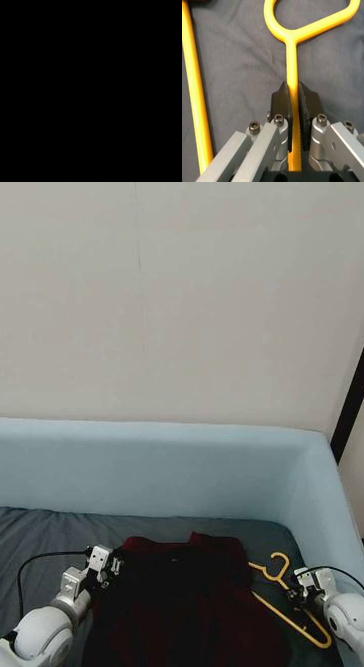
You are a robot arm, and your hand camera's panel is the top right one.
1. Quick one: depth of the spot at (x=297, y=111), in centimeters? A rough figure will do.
around 13 centimeters
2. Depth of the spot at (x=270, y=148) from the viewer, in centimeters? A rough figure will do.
around 7 centimeters
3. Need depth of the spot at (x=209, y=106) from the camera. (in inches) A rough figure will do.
around 6 inches
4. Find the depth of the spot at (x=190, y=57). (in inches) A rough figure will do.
around 6 inches
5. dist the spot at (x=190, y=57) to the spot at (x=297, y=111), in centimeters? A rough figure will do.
around 14 centimeters
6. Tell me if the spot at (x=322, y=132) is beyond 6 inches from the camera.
no
